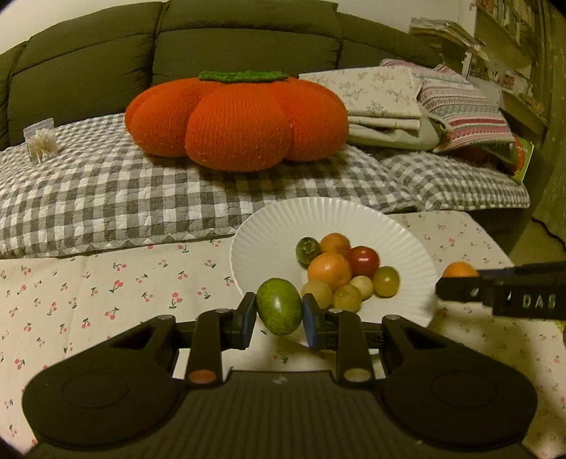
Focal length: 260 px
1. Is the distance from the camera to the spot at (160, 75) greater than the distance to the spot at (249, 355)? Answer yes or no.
Yes.
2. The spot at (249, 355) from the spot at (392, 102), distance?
559 mm.
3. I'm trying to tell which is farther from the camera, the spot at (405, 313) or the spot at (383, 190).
The spot at (383, 190).
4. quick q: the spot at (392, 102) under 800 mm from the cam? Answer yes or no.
Yes.
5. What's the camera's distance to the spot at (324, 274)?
239 mm.
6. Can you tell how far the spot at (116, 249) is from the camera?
275 mm.
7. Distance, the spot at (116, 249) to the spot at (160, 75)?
627 mm.
